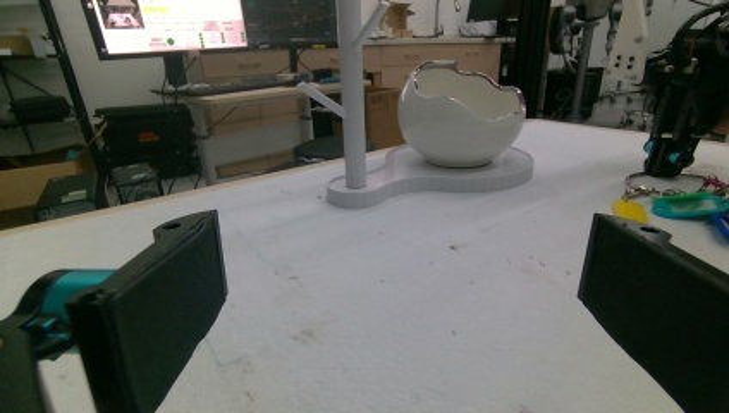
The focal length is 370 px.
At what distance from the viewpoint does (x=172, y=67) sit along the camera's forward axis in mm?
1618

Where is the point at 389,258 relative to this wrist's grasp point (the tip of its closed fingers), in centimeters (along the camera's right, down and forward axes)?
(0.7, 3.0, 14.1)

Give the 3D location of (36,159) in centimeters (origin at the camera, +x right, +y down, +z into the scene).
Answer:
(-194.2, -27.3, 219.8)

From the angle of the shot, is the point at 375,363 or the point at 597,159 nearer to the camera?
the point at 375,363

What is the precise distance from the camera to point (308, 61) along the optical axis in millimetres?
1837

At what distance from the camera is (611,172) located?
1.381 ft

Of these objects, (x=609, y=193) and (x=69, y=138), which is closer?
(x=609, y=193)

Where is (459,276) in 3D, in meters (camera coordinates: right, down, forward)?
(0.060, 0.044, 0.230)

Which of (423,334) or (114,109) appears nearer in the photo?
(423,334)

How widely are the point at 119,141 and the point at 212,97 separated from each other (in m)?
1.170

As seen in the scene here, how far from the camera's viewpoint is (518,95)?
40.6 centimetres

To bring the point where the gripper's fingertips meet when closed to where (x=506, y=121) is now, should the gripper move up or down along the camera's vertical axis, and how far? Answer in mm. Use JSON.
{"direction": "up", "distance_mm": 88}

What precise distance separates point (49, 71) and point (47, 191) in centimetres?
164.6

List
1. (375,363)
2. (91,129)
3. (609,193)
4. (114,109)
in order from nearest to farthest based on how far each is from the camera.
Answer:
(375,363), (609,193), (114,109), (91,129)

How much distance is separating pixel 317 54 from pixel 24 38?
1.840m

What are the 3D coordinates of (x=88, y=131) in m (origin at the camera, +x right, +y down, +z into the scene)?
(-1.688, -0.452, 2.269)

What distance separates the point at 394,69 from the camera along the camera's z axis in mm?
2431

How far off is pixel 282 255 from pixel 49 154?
2.785 m

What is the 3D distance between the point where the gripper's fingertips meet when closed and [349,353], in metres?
0.087

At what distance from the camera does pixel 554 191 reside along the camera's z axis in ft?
1.211

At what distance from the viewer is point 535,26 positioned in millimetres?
2038

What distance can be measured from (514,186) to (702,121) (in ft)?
0.602

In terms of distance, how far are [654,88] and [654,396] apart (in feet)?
1.109

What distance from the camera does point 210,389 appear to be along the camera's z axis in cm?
15.4

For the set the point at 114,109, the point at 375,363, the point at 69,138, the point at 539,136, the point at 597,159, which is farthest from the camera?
the point at 69,138

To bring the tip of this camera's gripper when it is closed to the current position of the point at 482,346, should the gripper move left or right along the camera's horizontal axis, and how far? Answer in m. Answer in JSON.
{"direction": "right", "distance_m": 0.045}

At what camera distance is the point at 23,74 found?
2378 mm
